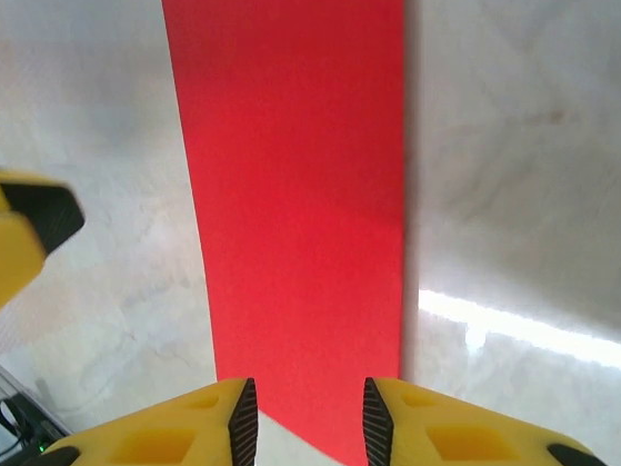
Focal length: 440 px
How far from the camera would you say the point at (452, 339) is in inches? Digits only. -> 4.9
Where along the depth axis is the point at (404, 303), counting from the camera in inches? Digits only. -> 5.2
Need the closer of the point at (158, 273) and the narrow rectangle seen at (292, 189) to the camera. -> narrow rectangle seen at (292, 189)
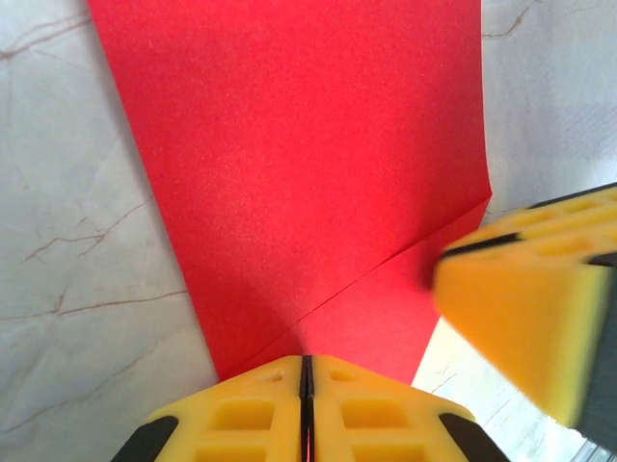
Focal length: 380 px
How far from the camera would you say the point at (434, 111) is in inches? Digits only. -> 4.0
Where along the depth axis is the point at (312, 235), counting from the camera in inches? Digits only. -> 3.4
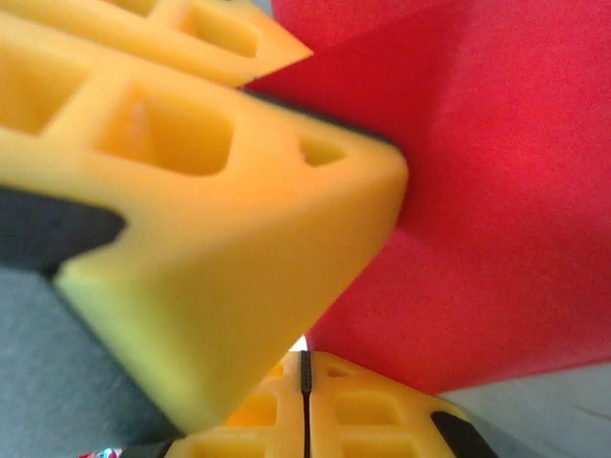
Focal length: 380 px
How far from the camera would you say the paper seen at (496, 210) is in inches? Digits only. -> 1.7
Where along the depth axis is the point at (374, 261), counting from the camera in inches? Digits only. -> 2.4
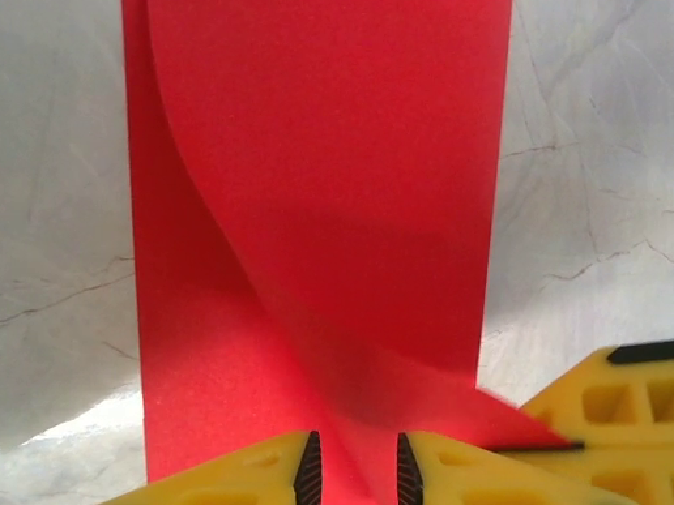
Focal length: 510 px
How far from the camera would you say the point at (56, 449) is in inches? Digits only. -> 4.0
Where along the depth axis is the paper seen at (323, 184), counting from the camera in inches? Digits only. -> 4.7
